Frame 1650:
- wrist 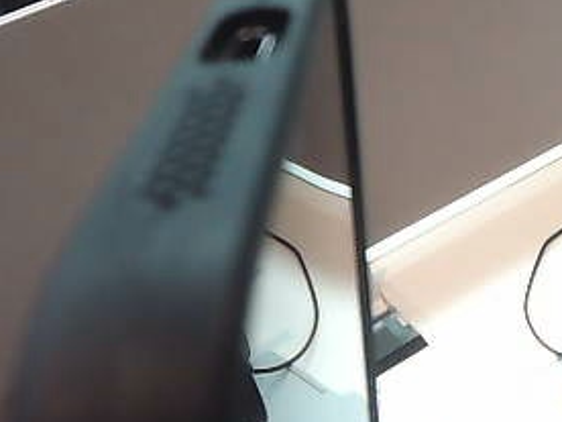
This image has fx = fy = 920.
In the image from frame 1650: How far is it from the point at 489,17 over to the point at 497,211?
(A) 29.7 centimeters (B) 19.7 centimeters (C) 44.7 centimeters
B
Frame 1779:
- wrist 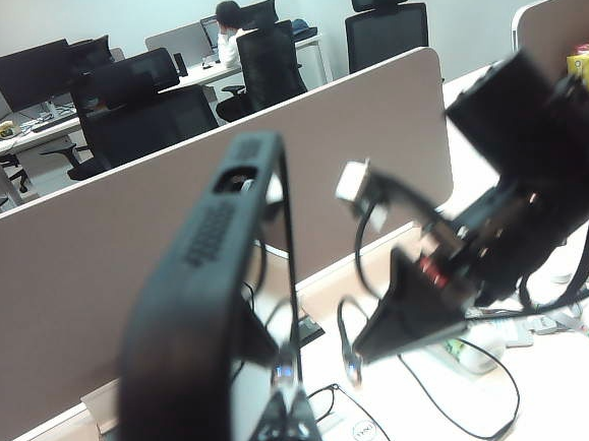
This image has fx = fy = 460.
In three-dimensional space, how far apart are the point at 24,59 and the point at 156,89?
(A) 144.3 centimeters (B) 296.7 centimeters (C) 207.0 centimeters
C
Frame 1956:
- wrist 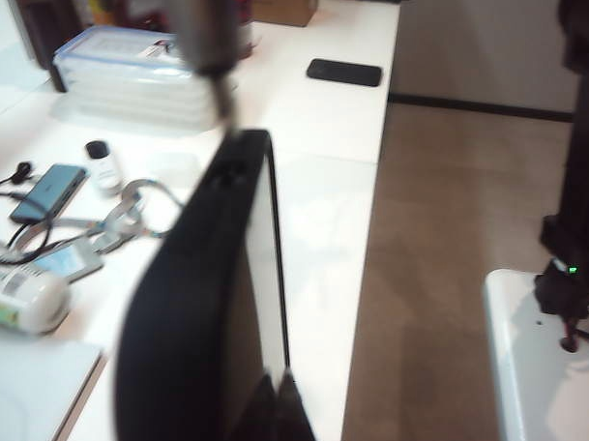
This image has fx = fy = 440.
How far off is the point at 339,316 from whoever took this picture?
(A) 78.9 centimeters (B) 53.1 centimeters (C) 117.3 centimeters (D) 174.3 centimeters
B
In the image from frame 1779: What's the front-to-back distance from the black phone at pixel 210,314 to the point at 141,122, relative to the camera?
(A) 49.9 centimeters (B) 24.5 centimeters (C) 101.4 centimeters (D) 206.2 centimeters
D
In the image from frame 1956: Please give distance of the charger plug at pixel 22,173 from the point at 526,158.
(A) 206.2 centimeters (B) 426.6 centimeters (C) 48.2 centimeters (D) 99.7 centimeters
A
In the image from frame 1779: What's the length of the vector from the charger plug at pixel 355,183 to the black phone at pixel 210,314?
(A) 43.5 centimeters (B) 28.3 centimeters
B
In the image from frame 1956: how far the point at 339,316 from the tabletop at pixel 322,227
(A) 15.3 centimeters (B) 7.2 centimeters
A
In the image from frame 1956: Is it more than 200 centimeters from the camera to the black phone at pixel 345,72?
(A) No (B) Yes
A
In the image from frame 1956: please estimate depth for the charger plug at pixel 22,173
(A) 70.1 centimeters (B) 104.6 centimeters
A
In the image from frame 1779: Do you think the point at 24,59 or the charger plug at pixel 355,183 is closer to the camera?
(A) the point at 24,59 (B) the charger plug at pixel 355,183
B
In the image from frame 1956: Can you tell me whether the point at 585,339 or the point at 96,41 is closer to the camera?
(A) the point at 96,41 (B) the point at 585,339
B
